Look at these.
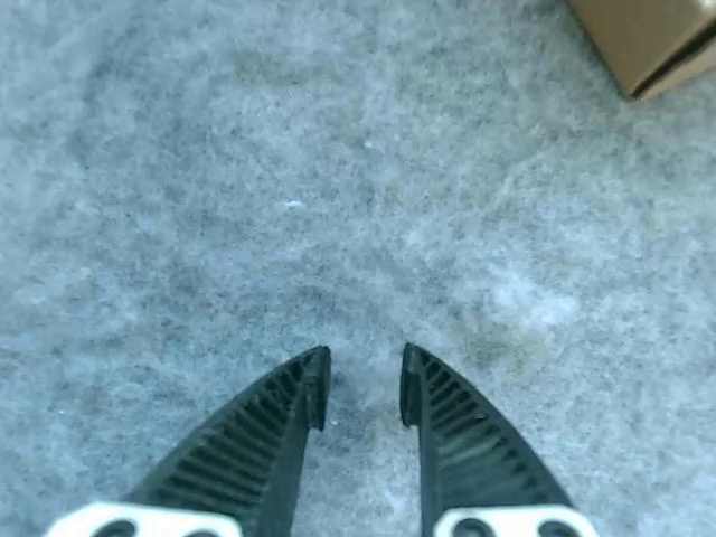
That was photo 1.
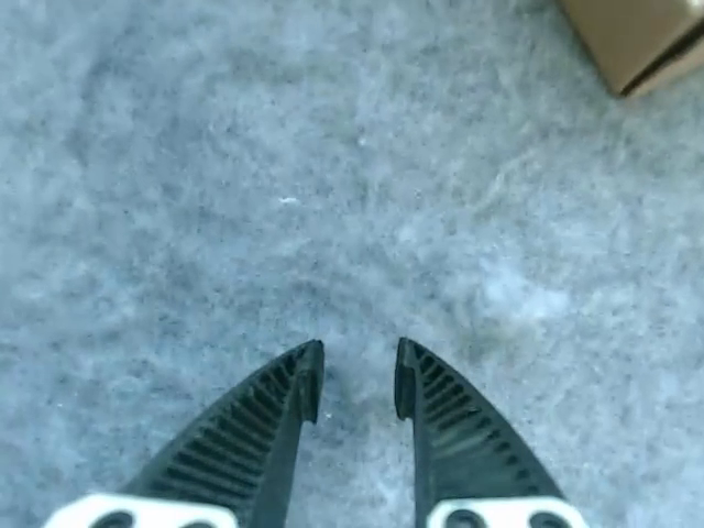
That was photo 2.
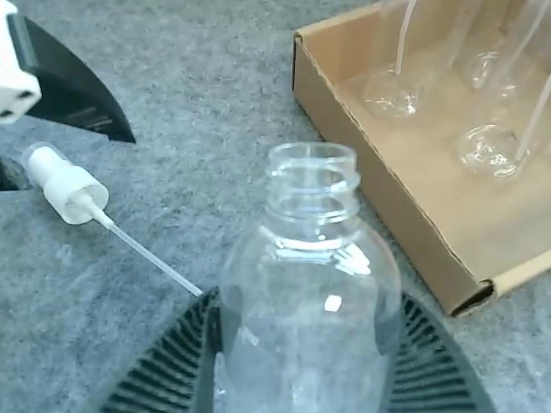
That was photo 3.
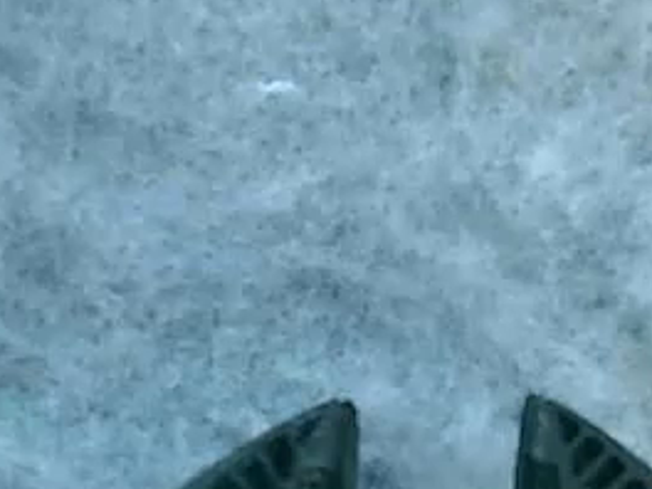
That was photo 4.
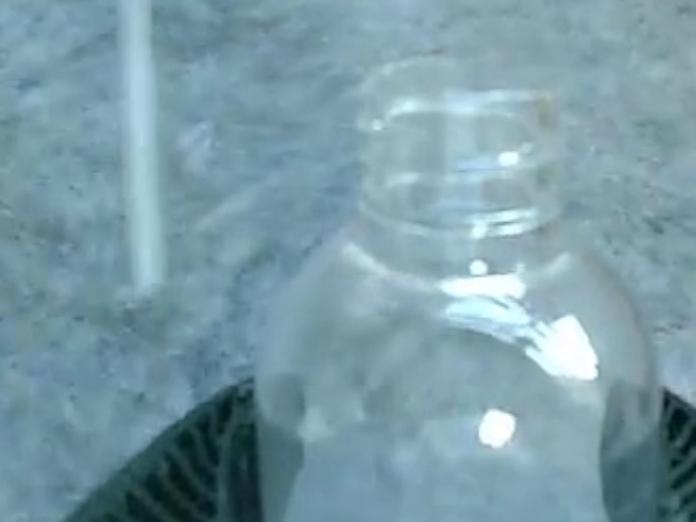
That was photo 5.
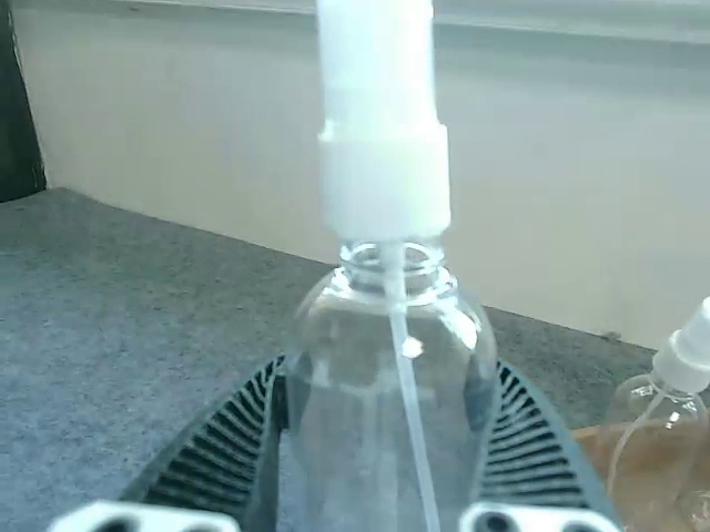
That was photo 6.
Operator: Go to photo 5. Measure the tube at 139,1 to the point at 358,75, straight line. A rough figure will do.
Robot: The distance of the tube at 139,1 from the point at 358,75 is about 51 millimetres.
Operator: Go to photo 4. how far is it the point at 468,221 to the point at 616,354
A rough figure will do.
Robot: The vector from the point at 468,221 to the point at 616,354 has a length of 25 millimetres.
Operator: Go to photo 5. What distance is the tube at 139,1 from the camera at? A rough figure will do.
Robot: The distance from the camera to the tube at 139,1 is 211 millimetres.
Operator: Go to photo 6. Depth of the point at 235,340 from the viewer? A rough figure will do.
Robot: As far as I can tell, the point at 235,340 is 406 millimetres from the camera.
